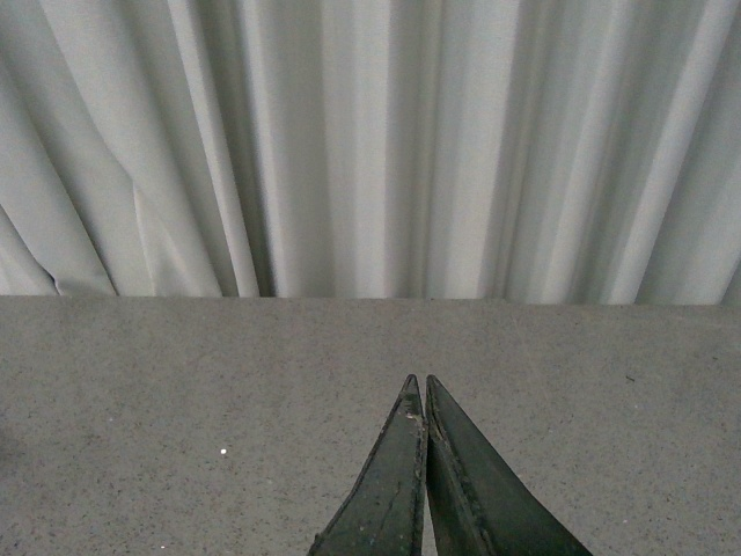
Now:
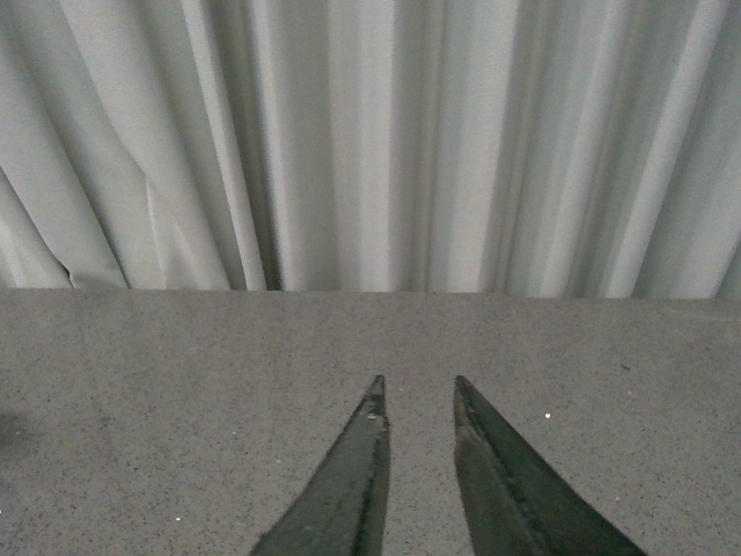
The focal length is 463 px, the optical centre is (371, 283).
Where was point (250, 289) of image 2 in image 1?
[242, 295]
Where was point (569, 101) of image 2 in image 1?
[571, 102]
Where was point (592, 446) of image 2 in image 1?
[597, 464]
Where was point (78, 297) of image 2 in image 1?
[63, 304]
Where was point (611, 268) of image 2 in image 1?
[614, 273]
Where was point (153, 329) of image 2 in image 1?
[141, 339]
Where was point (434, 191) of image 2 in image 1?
[432, 195]
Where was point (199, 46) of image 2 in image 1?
[186, 45]
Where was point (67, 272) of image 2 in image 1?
[52, 279]
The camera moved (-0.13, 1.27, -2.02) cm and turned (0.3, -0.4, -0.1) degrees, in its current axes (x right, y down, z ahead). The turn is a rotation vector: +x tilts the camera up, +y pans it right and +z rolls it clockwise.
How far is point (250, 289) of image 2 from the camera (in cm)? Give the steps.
Match in image 1: (242, 295)
Lens distortion: small
Without the rotation = (242, 295) rotated by (-0.3, 0.4, 0.1) degrees = (245, 297)
Parallax in y = 297 - 289 = 8 px, too small to triangulate
Estimated depth ≈ 68.1 cm
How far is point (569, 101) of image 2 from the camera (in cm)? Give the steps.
Match in image 1: (571, 102)
Lens distortion: small
Without the rotation = (571, 102) rotated by (-0.3, 0.4, 0.1) degrees = (575, 105)
Parallax in x = 575 - 569 = 6 px, too small to triangulate
Estimated depth ≈ 55.2 cm
